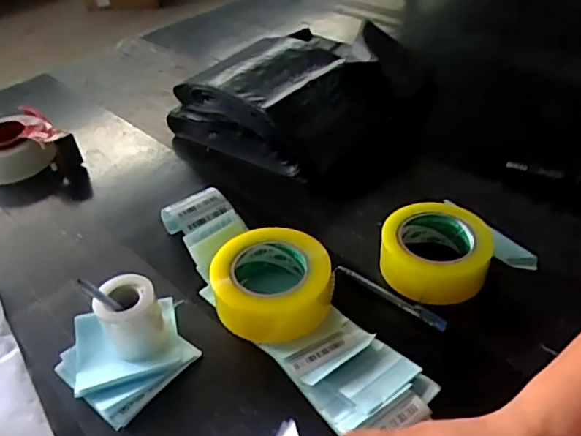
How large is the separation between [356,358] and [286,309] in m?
0.08

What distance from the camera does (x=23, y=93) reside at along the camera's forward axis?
102.9 cm

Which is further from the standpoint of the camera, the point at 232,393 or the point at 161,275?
the point at 161,275

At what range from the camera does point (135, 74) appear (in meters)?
1.11

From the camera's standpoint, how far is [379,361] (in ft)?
1.66

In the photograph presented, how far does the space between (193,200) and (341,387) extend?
12.45 inches

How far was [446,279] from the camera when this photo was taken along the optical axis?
55.3 centimetres

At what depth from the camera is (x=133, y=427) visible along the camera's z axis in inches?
18.91

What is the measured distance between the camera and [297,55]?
2.846 ft

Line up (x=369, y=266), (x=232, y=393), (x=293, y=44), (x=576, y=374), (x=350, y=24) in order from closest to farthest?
(x=576, y=374)
(x=232, y=393)
(x=369, y=266)
(x=293, y=44)
(x=350, y=24)

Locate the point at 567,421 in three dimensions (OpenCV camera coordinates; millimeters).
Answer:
(173, 127, 341)

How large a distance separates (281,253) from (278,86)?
0.31 metres

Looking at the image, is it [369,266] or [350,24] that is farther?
[350,24]

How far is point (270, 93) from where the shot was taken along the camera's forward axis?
77.8 cm

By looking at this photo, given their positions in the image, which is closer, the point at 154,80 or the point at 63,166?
the point at 63,166

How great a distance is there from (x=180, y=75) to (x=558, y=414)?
0.92 metres

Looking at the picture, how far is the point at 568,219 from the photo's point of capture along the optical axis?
2.238 feet

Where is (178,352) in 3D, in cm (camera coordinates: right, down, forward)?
(-11.2, 13.5, 53.1)

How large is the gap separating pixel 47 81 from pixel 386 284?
90.8 centimetres

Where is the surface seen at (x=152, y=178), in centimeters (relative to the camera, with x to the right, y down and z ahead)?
(-20.4, -5.8, 78.3)

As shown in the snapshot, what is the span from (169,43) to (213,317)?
110.9 cm

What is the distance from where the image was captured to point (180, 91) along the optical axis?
0.85 meters

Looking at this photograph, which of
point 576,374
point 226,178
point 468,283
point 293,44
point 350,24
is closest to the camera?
point 576,374
